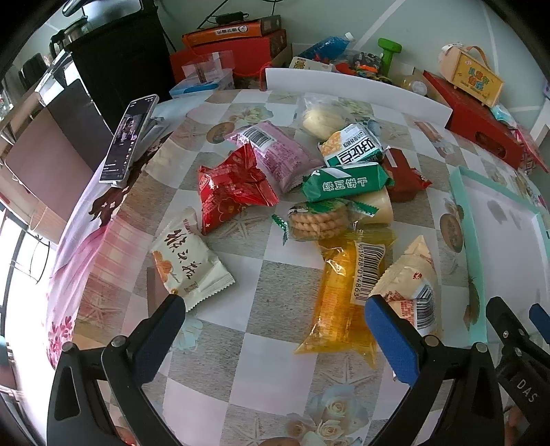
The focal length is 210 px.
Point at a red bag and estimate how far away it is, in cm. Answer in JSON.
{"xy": [235, 185], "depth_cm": 17.2}
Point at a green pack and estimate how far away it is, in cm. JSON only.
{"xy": [348, 180], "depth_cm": 17.0}
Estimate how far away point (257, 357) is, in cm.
15.2
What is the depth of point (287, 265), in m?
0.187
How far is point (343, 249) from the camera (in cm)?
14.3
